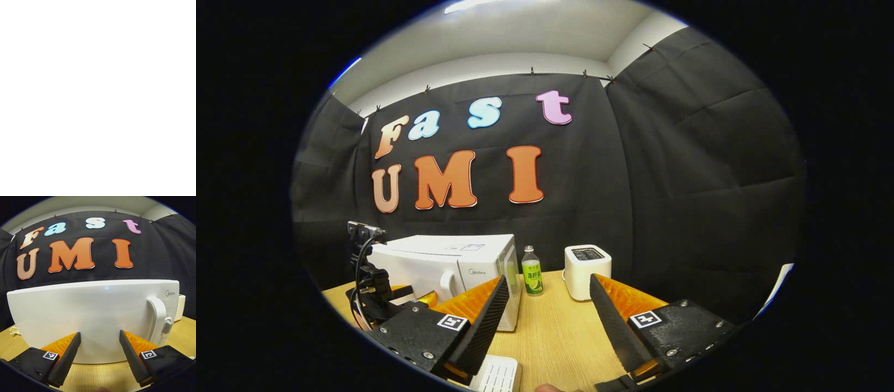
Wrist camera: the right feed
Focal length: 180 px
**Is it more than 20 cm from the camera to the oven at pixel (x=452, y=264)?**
Yes.

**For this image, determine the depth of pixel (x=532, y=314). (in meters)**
About 0.40 m.

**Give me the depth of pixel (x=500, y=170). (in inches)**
About 31 in.

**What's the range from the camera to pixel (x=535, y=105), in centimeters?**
About 83 cm.

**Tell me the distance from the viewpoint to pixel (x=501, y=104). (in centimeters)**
About 80 cm.

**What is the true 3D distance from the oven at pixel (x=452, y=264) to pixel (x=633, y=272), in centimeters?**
About 88 cm.

